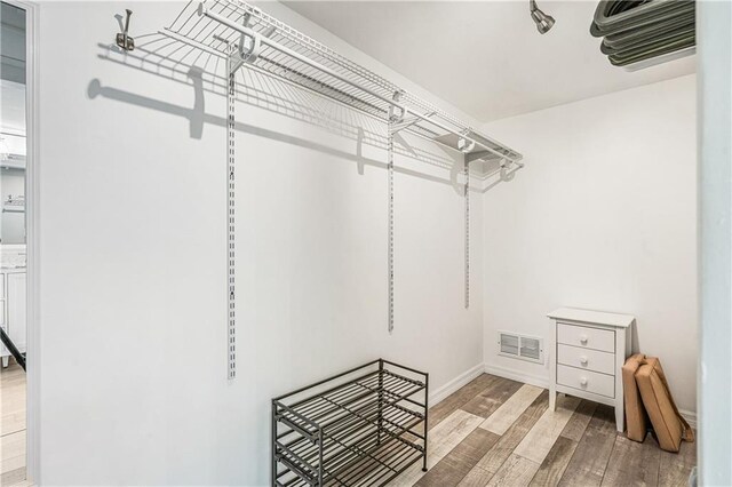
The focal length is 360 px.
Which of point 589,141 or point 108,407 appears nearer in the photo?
point 108,407

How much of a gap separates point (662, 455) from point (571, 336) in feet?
2.66

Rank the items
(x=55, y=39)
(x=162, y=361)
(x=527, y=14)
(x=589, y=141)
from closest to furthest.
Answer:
(x=55, y=39) → (x=162, y=361) → (x=527, y=14) → (x=589, y=141)

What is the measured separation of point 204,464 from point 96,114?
1.38m

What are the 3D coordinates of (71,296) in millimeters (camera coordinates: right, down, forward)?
(-947, 171, 1155)

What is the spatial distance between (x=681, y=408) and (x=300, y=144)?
3183mm

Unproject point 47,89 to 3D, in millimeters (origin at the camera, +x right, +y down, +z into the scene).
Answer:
(-980, -473, 1105)

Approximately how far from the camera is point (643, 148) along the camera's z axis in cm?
269

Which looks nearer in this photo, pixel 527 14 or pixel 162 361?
pixel 162 361

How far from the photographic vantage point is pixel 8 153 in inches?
44.8

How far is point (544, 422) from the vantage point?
8.30ft

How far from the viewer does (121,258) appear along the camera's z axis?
1.25m

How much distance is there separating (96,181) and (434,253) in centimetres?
217

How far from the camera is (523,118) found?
128 inches

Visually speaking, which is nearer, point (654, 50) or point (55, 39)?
point (654, 50)

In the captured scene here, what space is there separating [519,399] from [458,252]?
50.5 inches

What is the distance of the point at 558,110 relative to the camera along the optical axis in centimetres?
306

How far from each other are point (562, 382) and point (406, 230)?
1646 millimetres

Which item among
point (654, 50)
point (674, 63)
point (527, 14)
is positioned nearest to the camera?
point (654, 50)

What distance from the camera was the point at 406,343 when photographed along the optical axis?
253 cm

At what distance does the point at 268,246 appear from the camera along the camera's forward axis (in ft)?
5.52

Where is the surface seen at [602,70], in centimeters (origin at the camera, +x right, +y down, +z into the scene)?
(161, -118, 244)

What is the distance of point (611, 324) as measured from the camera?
2.49 meters
